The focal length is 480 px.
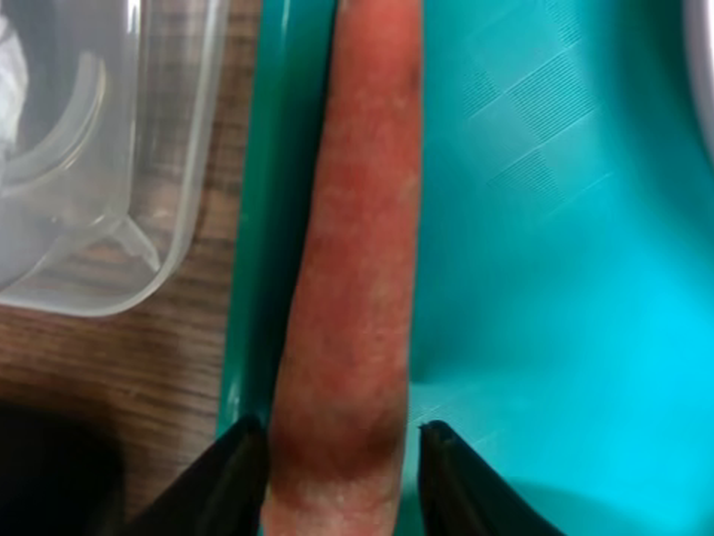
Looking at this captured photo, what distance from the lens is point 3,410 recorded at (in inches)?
4.73

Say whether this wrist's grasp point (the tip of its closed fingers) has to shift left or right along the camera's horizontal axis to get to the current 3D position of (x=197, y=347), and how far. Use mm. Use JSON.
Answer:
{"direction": "left", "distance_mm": 35}

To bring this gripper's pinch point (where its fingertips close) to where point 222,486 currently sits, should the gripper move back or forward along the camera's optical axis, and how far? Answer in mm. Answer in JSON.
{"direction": "back", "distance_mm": 30}

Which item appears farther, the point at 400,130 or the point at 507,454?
the point at 507,454

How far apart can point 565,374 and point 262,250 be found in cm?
7.2

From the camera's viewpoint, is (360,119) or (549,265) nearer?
(360,119)

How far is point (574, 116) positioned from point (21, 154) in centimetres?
10.6

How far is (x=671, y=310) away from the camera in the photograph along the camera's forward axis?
0.103 meters

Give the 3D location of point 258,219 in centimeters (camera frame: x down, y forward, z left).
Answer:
(-0.9, 9.4, 1.9)

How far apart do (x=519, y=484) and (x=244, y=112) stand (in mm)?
106

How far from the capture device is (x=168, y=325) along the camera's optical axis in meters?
0.114

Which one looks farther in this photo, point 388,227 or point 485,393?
point 485,393

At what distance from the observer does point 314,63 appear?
0.283ft

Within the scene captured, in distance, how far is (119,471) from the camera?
12.3 cm

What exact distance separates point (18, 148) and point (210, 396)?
0.068 meters

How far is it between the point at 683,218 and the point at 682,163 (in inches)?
0.43

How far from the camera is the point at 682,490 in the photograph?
11.4 cm

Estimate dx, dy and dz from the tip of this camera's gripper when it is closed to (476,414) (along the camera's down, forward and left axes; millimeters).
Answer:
(0, 17, -31)

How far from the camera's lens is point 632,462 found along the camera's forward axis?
0.370ft

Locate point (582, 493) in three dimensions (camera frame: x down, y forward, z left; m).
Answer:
(0.054, 0.116, -0.054)

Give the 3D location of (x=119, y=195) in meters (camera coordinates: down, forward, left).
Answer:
(-0.015, 0.102, 0.051)

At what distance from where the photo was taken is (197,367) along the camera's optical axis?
11.6 cm

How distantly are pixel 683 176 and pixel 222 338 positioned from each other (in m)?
0.104

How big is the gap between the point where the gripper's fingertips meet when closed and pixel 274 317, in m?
0.028

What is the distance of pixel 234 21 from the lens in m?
0.094
